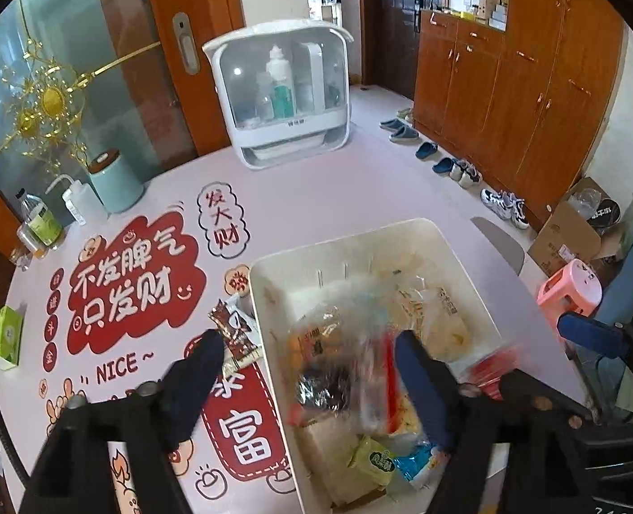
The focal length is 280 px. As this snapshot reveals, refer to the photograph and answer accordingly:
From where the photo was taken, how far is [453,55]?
4.294ft

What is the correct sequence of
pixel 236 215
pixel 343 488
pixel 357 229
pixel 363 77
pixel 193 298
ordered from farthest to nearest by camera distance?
1. pixel 363 77
2. pixel 236 215
3. pixel 357 229
4. pixel 193 298
5. pixel 343 488

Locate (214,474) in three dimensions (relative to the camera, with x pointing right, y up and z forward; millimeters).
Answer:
(-121, -265, 241)

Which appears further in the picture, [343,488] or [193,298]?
[193,298]

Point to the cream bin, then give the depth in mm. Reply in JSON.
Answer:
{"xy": [344, 239], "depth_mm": 335}

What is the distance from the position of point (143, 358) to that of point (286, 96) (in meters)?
0.53

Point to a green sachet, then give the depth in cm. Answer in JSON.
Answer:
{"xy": [375, 457], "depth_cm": 22.4}

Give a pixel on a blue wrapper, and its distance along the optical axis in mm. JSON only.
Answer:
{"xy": [416, 457], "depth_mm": 223}

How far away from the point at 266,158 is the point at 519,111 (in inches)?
60.81

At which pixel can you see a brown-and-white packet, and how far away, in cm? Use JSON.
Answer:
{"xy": [236, 336], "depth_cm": 32.8}

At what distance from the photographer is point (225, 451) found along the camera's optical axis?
262 mm

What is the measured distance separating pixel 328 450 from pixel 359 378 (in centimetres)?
8.6

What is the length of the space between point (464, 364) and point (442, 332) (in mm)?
47

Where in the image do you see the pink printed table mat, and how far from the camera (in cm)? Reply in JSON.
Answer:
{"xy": [129, 286], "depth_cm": 41.1}

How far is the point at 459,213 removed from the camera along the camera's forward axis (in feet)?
1.54

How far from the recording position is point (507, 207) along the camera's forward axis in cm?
139.1

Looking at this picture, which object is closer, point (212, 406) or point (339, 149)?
point (212, 406)

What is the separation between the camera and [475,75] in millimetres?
1258

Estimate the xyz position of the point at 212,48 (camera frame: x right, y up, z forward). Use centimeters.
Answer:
(-17.8, 36.9, 35.6)

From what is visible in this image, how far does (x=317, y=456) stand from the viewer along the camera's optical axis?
231 millimetres

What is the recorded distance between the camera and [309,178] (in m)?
0.54

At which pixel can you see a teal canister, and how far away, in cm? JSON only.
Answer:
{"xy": [113, 178], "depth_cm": 47.1}

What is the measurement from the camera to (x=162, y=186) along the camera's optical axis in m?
0.58
